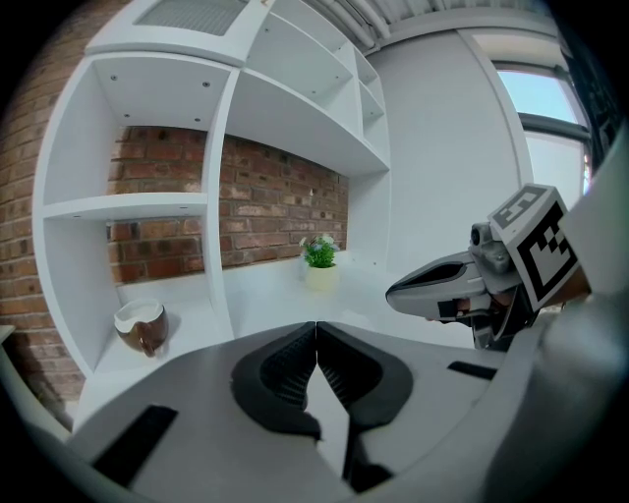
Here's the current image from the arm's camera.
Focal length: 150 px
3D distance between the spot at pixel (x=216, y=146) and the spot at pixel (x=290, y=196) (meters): 0.48
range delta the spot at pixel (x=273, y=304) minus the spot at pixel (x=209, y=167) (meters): 0.22
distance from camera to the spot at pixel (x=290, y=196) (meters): 0.64
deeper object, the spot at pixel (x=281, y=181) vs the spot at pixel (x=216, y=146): spot at pixel (x=281, y=181)
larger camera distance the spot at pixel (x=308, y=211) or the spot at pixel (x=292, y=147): spot at pixel (x=308, y=211)
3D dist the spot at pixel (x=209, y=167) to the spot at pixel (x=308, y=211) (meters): 0.57
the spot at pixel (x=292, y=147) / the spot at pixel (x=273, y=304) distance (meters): 0.53
